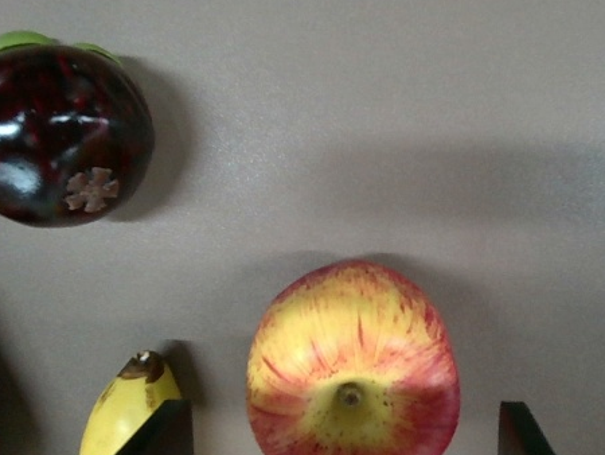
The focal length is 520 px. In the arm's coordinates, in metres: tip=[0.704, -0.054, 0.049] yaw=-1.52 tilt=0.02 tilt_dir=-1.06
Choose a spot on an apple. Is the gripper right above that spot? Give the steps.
Apple: at (351, 400)
Going straight down, the gripper lands at: (345, 430)
Error right in the image ≈ 0.003 m
Error up in the image ≈ 0.014 m
Image right, in the arm's axes = (cos(yaw), sin(yaw)) = (cos(-1.52), sin(-1.52)) = (0.051, -0.999)
Image up, in the arm's axes = (-sin(yaw), cos(yaw)) = (0.999, 0.051)
Move = error right * image right + error up * image up = 0.003 * (0.051, -0.999) + 0.014 * (0.999, 0.051) = (0.014, -0.002) m
Goal = tip + move = (0.704, -0.054) + (0.014, -0.002) = (0.718, -0.056) m
Distance to move = sqrt(0.014^2 + (-0.002)^2) = 0.014 m
Lined up (within 0.02 m)? 0.014 < 0.02, so yes
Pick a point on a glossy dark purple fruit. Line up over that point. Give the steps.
Glossy dark purple fruit: at (45, 133)
Going straight down, the gripper lands at: (345, 430)
Error right in the image ≈ -0.087 m
Error up in the image ≈ 0.094 m
Image right, in the arm's axes = (cos(yaw), sin(yaw)) = (cos(-1.52), sin(-1.52)) = (0.051, -0.999)
Image up, in the arm's axes = (-sin(yaw), cos(yaw)) = (0.999, 0.051)
Move = error right * image right + error up * image up = -0.087 * (0.051, -0.999) + 0.094 * (0.999, 0.051) = (0.089, 0.092) m
Goal = tip + move = (0.704, -0.054) + (0.089, 0.092) = (0.793, 0.038) m
Distance to move = sqrt(0.089^2 + 0.092^2) = 0.128 m
Lined up before the move (within 0.02 m)? 0.128 >= 0.02, so no
